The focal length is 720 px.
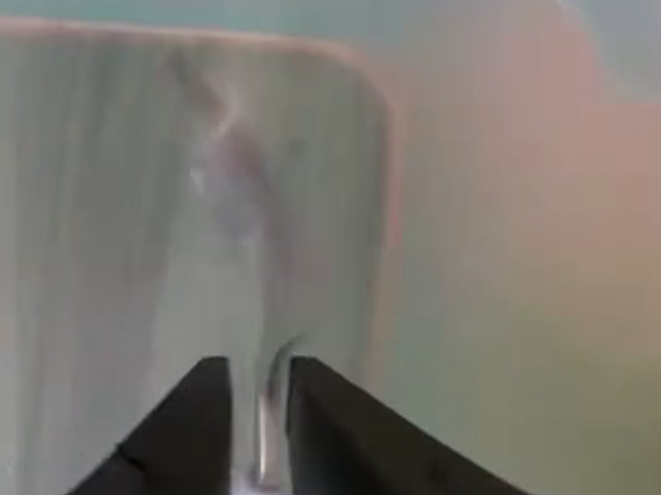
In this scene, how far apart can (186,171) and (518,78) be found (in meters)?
0.063

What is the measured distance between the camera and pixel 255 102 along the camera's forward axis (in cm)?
12.3

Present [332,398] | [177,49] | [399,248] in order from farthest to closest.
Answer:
1. [399,248]
2. [177,49]
3. [332,398]

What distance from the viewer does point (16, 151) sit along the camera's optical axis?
11.3cm

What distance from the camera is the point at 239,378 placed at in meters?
0.133

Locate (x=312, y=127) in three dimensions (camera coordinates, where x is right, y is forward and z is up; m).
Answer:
(-0.004, 0.128, 0.021)

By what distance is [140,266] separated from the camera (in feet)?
0.405

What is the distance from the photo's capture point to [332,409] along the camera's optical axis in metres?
0.086

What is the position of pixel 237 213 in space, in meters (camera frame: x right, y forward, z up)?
(-0.017, 0.126, 0.006)

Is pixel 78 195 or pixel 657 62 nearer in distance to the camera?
pixel 78 195

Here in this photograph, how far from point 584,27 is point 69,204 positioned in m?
0.098

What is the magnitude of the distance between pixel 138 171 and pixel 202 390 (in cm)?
4.6

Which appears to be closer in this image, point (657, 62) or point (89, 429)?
point (89, 429)

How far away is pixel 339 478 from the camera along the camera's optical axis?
0.081 m

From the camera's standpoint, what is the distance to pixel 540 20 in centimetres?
13.7

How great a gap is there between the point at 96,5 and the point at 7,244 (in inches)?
1.68

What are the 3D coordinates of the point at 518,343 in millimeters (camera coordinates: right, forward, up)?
(36, 150, -19)

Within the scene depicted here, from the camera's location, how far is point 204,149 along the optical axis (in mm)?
122

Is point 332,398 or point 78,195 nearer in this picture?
point 332,398

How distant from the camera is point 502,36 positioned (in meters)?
0.136

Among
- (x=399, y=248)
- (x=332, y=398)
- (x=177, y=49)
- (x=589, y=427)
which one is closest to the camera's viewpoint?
(x=332, y=398)

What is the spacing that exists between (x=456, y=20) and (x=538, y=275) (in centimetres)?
5.1
